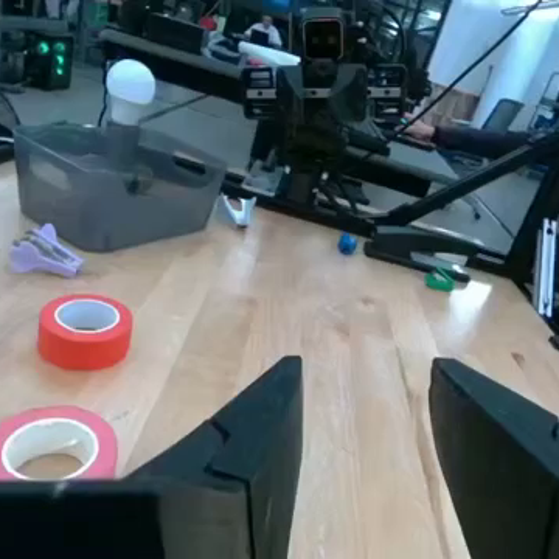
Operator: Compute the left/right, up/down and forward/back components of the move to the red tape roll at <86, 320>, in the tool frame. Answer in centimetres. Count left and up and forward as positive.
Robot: [17.3, -8.8, 22.5]
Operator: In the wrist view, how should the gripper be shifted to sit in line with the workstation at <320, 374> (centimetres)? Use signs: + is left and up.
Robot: [0.7, -15.4]
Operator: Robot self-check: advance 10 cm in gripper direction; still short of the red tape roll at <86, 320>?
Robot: Yes
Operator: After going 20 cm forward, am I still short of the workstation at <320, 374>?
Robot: Yes
